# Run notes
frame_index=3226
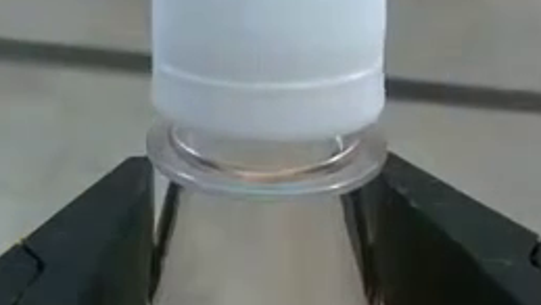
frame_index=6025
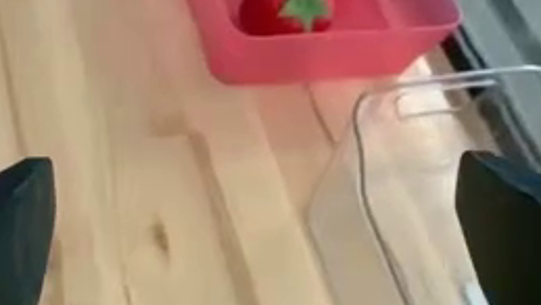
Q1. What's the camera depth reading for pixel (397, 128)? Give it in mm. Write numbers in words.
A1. Five hundred twenty-one millimetres

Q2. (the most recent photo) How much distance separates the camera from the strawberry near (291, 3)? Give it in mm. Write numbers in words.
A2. Four hundred seventy-two millimetres

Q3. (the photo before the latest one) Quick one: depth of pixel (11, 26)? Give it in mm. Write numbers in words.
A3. One thousand seven hundred twenty-seven millimetres

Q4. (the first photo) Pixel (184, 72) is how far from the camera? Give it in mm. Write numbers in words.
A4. Ninety-eight millimetres

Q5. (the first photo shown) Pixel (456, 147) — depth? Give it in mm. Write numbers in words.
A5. One thousand five hundred ninety-two millimetres

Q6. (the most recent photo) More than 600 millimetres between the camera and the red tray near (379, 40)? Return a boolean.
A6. False

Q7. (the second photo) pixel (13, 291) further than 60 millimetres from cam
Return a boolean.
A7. True

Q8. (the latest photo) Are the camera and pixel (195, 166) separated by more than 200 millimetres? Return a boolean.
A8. True

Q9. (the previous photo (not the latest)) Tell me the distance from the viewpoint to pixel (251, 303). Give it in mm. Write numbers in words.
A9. One hundred five millimetres

